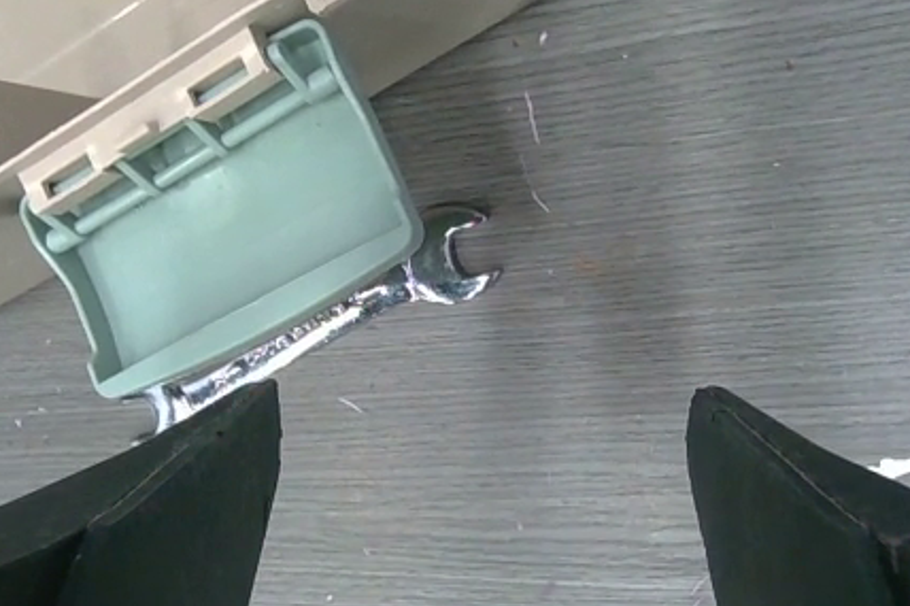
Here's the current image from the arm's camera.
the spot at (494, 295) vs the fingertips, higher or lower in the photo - higher
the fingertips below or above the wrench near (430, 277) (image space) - below
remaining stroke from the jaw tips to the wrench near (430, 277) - 0.099 m
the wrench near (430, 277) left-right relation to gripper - left
